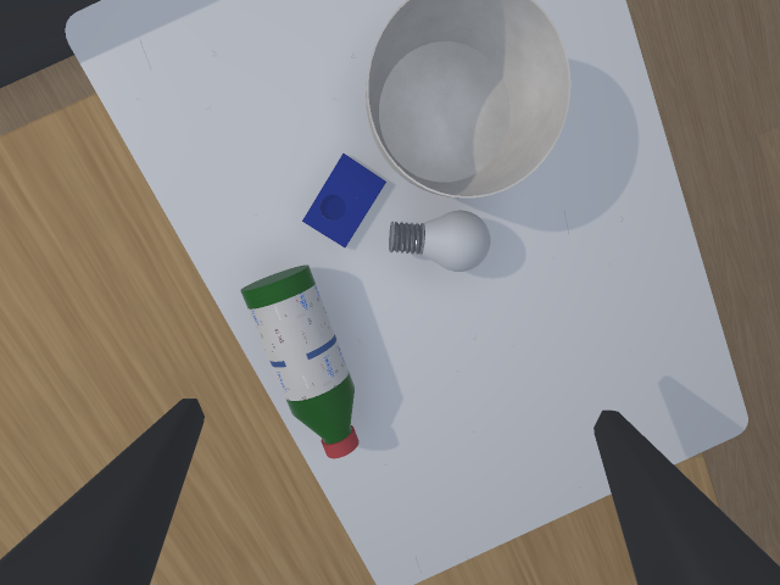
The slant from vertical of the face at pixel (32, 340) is 90°.
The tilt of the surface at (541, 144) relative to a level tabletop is 88°.
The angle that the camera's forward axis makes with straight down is 13°.
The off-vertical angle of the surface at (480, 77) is 90°.
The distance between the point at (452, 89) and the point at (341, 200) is 12.5 cm.
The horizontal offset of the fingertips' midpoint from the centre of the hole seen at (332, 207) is 5.4 cm.
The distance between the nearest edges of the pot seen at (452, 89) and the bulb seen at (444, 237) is 1.5 cm.
